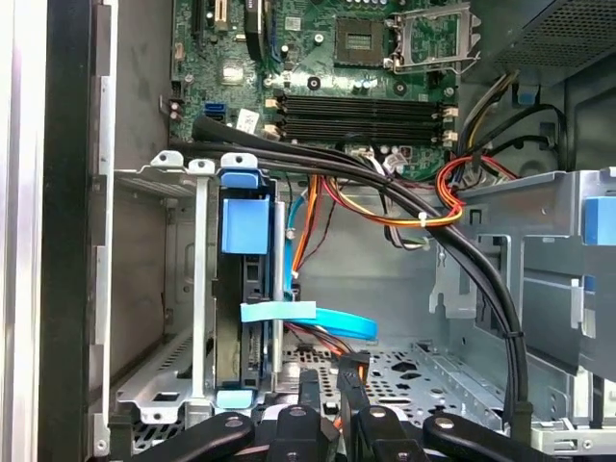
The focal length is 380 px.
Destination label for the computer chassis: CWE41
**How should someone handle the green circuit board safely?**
Power off, ground yourself, hold its edges.

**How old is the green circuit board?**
The photo can't tell me that.

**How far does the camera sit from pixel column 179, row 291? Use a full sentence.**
Pixel column 179, row 291 is at a depth of 33.2 centimetres.

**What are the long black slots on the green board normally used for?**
Holding memory modules.

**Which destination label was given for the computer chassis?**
CWE41

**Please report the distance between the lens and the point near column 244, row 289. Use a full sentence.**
The point near column 244, row 289 lies at roughly 18.8 centimetres from the camera.

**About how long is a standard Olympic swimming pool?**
50 metres.

